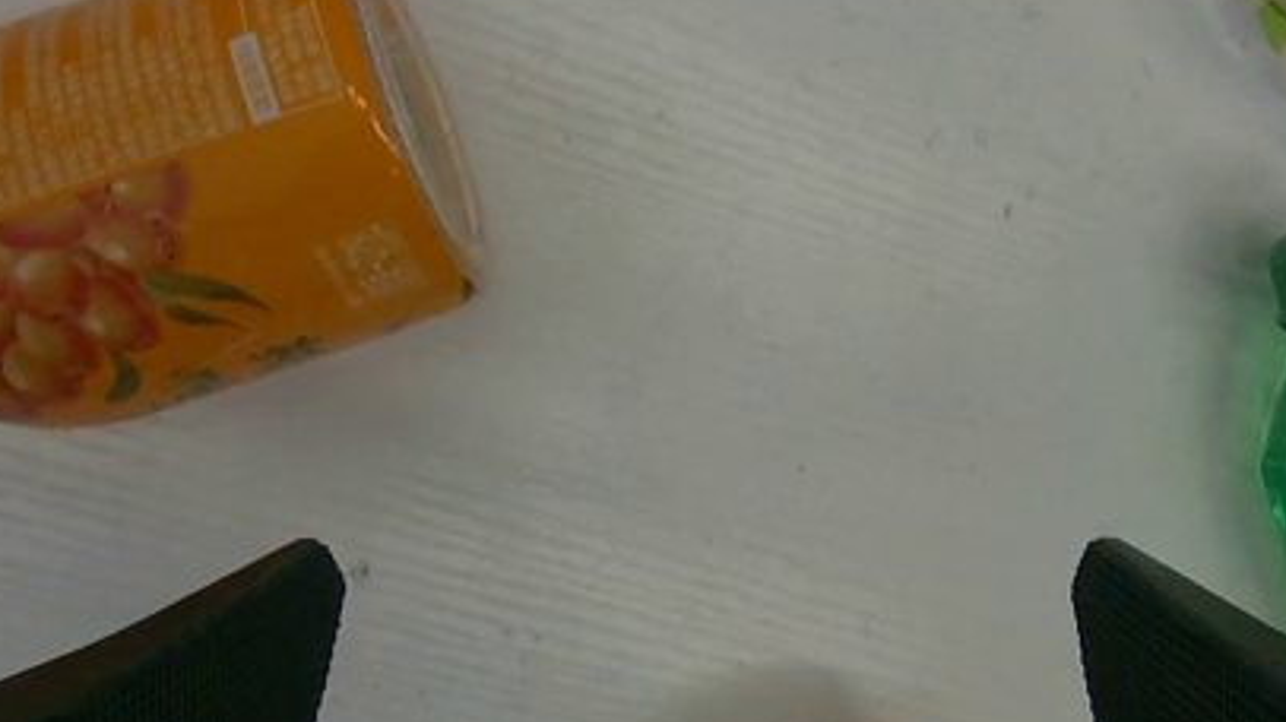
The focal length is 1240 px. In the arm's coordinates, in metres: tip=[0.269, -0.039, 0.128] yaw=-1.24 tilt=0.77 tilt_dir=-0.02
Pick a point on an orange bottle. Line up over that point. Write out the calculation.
Orange bottle: at (137, 175)
Where the gripper would land: (529, 467)
Gap right in the image ≈ -0.064 m
Gap up in the image ≈ 0.054 m
Image right, in the arm's axes = (cos(yaw), sin(yaw)) = (cos(-1.24), sin(-1.24)) = (0.325, -0.946)
Image up, in the arm's axes = (-sin(yaw), cos(yaw)) = (0.946, 0.325)
Move = gap right * image right + gap up * image up = -0.064 * (0.325, -0.946) + 0.054 * (0.946, 0.325) = (0.030, 0.078) m
New position = tip + move = (0.269, -0.039) + (0.030, 0.078) = (0.299, 0.039) m
Distance to move = sqrt(0.030^2 + 0.078^2) = 0.084 m
Lined up before the move (within 0.02 m)? 0.084 >= 0.02, so no
